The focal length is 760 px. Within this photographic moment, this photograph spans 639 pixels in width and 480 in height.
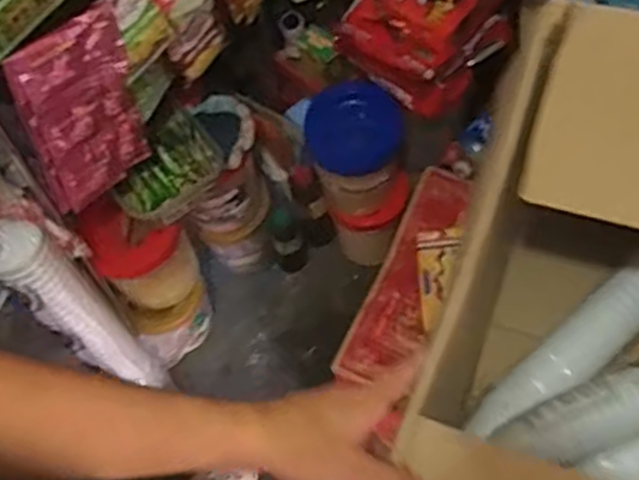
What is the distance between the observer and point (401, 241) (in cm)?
126.9

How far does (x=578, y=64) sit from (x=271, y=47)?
81.2 cm

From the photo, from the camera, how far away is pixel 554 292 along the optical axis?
3.368 ft

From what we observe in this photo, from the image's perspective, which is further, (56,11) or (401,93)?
(401,93)

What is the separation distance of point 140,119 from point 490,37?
57.2 cm

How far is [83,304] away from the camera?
1047mm

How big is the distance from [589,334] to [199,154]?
63.3 cm

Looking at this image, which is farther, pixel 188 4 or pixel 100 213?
pixel 100 213

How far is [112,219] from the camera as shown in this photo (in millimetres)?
1191

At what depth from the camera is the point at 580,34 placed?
690 mm

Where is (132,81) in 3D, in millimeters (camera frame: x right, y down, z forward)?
(-236, -201, 977)

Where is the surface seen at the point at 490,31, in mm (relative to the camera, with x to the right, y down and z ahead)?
(278, -338, 1218)

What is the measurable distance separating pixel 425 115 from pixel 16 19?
2.062ft

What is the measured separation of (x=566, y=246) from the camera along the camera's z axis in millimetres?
1035

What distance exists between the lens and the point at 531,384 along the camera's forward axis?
919 millimetres

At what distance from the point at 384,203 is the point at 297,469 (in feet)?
3.047

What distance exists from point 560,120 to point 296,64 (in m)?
0.701

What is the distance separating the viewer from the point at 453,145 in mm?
1295

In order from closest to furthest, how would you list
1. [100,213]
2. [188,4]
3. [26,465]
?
[26,465] < [188,4] < [100,213]

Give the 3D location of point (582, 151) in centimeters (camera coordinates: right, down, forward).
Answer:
(22.8, -7.7, 65.1)

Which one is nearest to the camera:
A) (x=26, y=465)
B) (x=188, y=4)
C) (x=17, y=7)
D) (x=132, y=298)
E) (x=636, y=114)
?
(x=26, y=465)

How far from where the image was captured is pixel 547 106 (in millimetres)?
674

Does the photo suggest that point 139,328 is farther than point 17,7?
Yes
